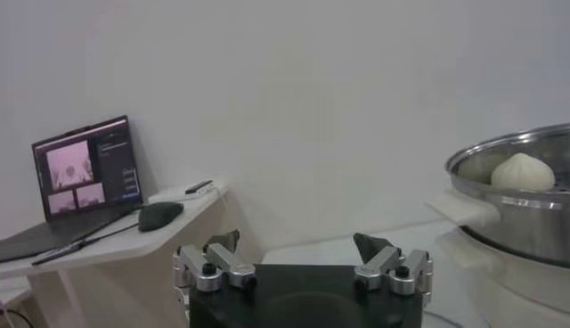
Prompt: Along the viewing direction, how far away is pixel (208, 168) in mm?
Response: 804

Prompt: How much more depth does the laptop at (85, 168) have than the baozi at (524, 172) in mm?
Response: 443

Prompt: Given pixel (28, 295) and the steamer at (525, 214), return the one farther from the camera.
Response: pixel (28, 295)

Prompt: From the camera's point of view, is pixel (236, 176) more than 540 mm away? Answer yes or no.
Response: yes

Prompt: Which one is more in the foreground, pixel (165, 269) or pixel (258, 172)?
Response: pixel (258, 172)

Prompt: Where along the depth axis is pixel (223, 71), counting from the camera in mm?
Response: 748

